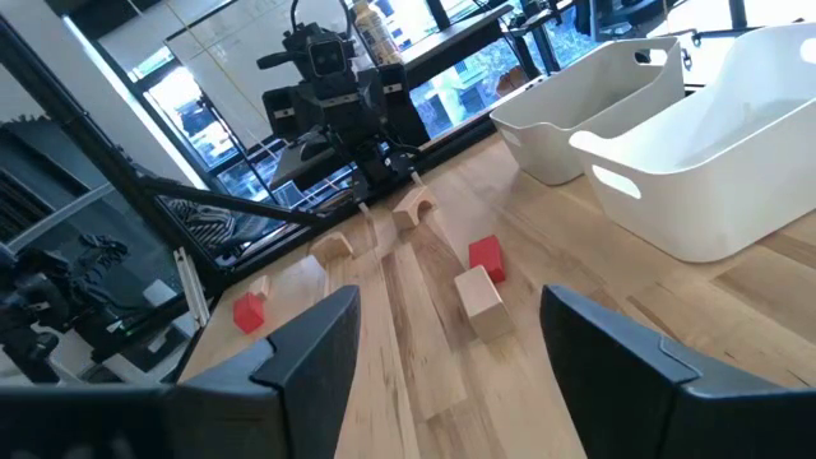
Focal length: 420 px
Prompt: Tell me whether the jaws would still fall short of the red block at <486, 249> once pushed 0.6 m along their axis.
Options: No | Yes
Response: No

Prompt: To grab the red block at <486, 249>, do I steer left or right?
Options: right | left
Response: right

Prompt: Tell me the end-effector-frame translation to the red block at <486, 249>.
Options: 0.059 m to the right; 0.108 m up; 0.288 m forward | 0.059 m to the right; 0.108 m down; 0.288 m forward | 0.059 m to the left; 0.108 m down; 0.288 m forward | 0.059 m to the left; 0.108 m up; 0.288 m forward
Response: 0.059 m to the right; 0.108 m down; 0.288 m forward

